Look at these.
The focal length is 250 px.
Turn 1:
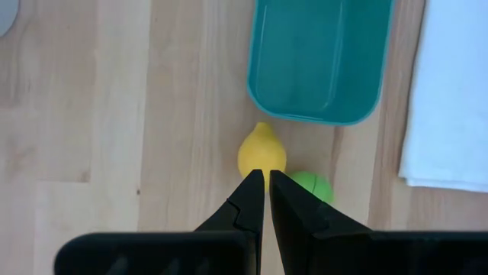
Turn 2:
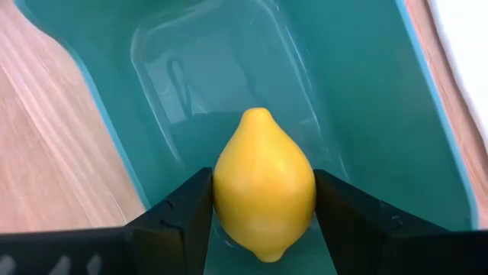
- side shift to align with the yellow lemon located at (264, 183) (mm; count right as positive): -3
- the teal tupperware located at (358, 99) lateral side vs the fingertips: right
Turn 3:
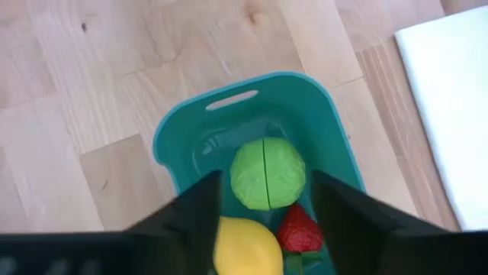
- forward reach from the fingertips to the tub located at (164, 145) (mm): 35
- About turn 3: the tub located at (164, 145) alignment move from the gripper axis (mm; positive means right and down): (-57, -4)
